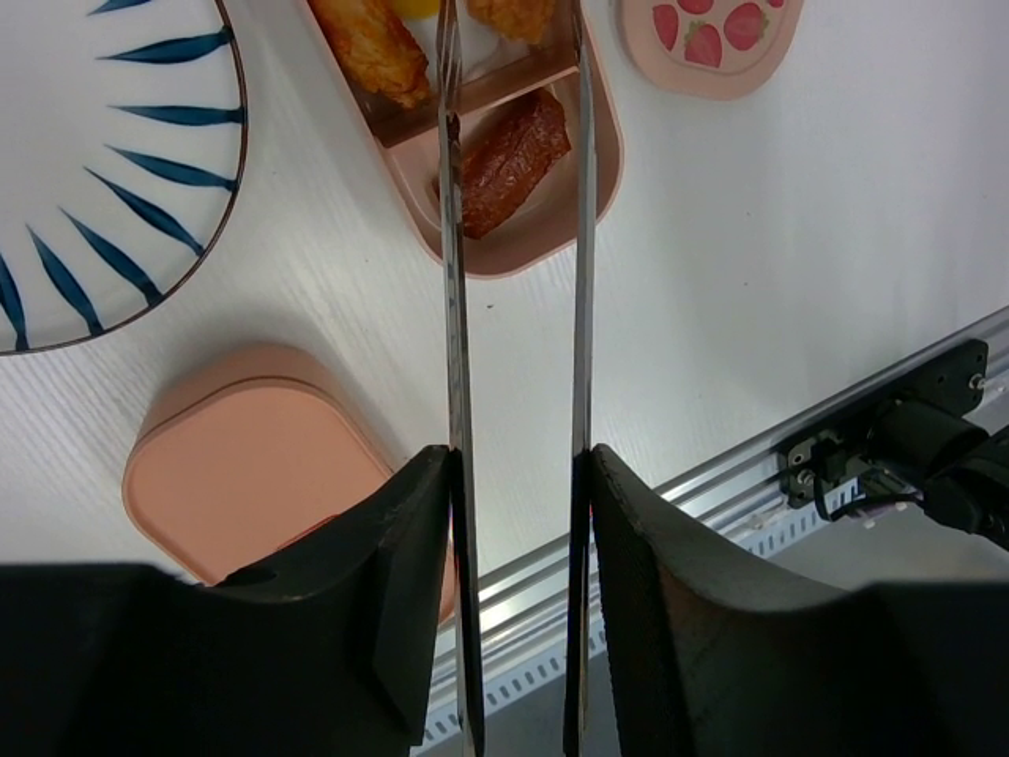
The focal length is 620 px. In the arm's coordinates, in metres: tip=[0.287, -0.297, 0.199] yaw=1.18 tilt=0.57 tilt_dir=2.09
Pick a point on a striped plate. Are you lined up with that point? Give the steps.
Striped plate: pixel (123, 130)
Spot straight below the gripper: (384, 273)
Offset right in the image ≈ -0.097 m
Offset up in the image ≈ 0.069 m
Image right, in the arm's axes = (cos(yaw), sin(yaw)) = (cos(1.18), sin(1.18)) = (0.381, 0.925)
Image up, in the arm's axes = (-sin(yaw), cos(yaw)) = (-0.925, 0.381)
Move = offset right × image right + offset up × image up = -0.097 × (0.381, 0.925) + 0.069 × (-0.925, 0.381) = (-0.101, -0.063) m
Goal = tip + move = (0.287, -0.297) + (-0.101, -0.063) = (0.186, -0.360) m
Distance to move = √((-0.101)² + (-0.063)²) = 0.119 m
Lined up (within 0.02 m)? 0.119 ≥ 0.02, so no
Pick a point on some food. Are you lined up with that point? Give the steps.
Food: pixel (376, 51)
Spot straight below the gripper: (384, 273)
Offset right in the image ≈ -0.002 m
Offset up in the image ≈ 0.096 m
Image right, in the arm's axes = (cos(yaw), sin(yaw)) = (cos(1.18), sin(1.18)) = (0.381, 0.925)
Image up, in the arm's axes = (-sin(yaw), cos(yaw)) = (-0.925, 0.381)
Move = offset right × image right + offset up × image up = -0.002 × (0.381, 0.925) + 0.096 × (-0.925, 0.381) = (-0.090, 0.035) m
Goal = tip + move = (0.287, -0.297) + (-0.090, 0.035) = (0.197, -0.262) m
Distance to move = √((-0.090)² + 0.035²) = 0.097 m
Lined up (within 0.02 m)? 0.097 ≥ 0.02, so no
